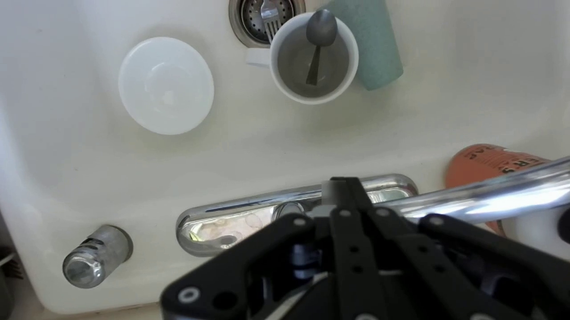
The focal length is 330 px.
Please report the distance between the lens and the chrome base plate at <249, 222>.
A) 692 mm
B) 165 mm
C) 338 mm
C
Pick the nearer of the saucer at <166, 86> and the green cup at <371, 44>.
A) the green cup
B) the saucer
A
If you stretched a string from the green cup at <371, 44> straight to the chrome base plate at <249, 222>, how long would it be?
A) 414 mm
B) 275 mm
B
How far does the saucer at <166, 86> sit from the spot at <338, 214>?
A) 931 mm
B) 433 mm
B
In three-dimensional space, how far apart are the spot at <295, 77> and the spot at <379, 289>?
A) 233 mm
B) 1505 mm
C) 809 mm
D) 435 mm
D
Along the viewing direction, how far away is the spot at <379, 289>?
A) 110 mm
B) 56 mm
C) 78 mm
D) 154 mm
C
